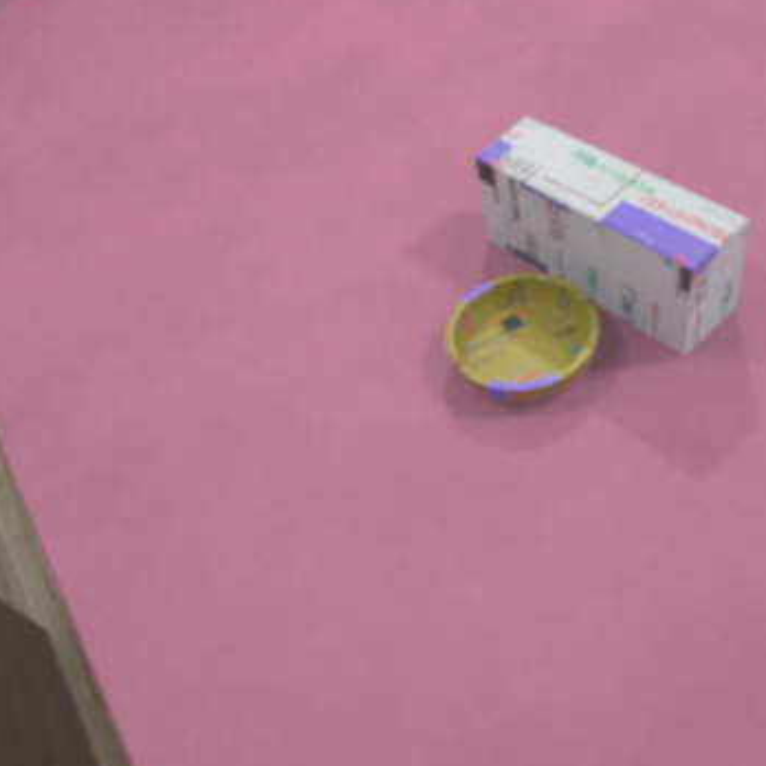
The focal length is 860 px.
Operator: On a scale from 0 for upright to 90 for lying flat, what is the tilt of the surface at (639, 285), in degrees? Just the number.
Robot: 0
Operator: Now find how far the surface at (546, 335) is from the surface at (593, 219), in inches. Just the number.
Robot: 2.0
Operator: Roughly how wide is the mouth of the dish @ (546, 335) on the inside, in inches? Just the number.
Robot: 2.1
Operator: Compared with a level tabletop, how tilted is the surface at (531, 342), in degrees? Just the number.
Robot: 0
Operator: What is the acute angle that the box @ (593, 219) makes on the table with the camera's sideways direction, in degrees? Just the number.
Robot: 49
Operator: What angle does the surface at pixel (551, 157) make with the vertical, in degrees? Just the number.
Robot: 90
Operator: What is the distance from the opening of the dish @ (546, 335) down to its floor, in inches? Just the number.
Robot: 0.4
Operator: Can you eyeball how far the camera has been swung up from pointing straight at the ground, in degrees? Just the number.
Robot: 40
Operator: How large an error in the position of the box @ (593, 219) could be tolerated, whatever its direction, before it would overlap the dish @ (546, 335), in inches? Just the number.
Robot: 0.3
